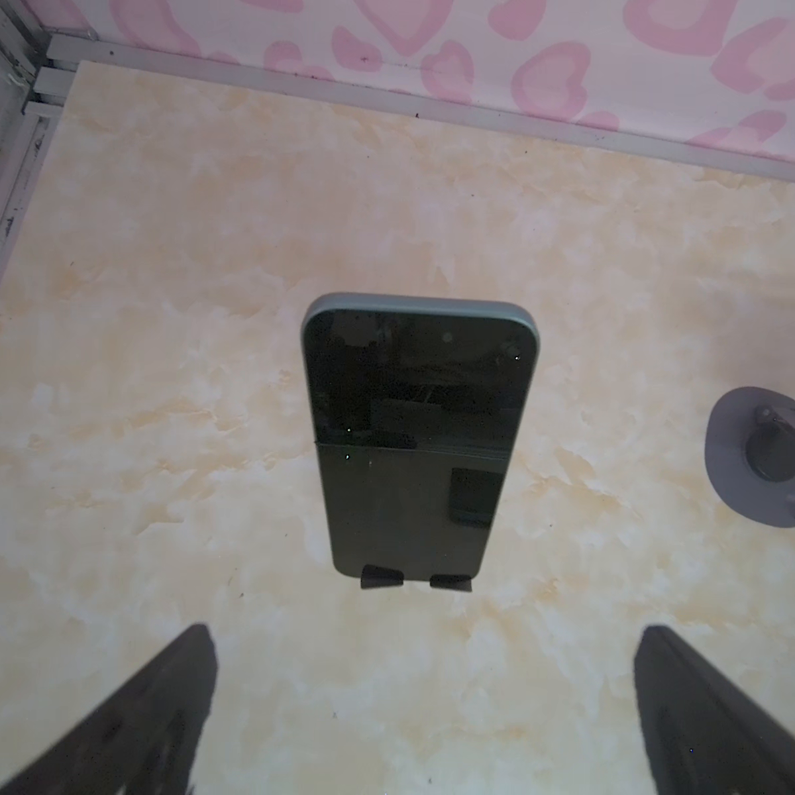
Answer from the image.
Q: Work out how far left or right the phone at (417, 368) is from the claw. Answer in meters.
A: left by 0.003 m
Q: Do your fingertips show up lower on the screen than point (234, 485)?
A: yes
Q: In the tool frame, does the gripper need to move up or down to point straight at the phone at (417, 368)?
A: up
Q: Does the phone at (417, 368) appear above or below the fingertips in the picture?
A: above
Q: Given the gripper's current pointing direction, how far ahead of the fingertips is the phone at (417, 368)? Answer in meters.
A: about 0.064 m
